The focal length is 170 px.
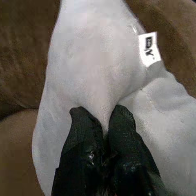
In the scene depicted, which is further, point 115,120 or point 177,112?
point 177,112

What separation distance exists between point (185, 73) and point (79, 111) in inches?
9.82

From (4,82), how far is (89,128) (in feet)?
1.576

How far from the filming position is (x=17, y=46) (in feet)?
1.339

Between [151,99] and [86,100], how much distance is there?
0.052 metres

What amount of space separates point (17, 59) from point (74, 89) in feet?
1.292

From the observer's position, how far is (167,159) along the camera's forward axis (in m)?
0.098

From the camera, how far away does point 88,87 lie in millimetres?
88

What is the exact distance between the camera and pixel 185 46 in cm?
28.0

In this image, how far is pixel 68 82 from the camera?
10.6cm

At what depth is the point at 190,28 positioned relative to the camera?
0.943 feet

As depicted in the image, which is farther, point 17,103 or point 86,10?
point 17,103

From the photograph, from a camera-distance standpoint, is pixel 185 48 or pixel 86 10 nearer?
pixel 86 10

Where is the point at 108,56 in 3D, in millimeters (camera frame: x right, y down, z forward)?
(6, -24, 96)

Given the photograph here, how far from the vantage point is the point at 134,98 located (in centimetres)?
10.8

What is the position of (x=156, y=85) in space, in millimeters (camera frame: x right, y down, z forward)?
(41, -8, 118)

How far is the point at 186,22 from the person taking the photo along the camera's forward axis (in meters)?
0.291

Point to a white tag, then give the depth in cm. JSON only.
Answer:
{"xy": [148, 49], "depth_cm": 11.2}
